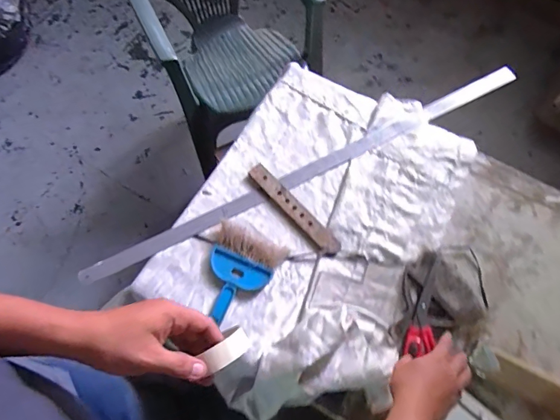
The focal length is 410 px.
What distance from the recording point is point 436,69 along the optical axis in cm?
194.6

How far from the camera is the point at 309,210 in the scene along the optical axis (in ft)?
2.74

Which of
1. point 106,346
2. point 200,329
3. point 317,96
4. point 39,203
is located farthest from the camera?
point 39,203

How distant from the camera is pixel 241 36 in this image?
1.48 meters

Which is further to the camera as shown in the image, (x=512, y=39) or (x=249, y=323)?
(x=512, y=39)

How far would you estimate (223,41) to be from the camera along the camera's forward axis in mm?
1472

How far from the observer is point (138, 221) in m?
1.66

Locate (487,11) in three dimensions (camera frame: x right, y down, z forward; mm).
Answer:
(1102, -1051, 2166)

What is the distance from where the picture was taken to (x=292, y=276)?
30.61 inches

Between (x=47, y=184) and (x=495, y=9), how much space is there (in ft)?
7.71

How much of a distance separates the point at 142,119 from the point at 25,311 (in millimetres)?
1585

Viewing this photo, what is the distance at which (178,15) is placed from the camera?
207.6cm

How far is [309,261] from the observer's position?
0.79 metres

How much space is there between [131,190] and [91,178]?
197 millimetres

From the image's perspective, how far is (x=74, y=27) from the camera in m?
2.09

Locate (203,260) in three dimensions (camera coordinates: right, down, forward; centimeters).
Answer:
(-14.5, 9.6, 77.5)

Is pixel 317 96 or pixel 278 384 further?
pixel 317 96

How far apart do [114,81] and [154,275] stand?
1.50 metres

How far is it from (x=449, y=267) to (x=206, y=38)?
115.3cm

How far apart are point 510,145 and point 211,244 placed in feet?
5.52

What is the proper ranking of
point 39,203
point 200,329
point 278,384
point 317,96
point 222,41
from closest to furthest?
1. point 200,329
2. point 278,384
3. point 317,96
4. point 222,41
5. point 39,203

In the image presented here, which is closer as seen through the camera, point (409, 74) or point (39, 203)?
point (39, 203)

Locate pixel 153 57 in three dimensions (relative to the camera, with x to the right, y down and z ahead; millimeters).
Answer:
(-614, -740, 1986)
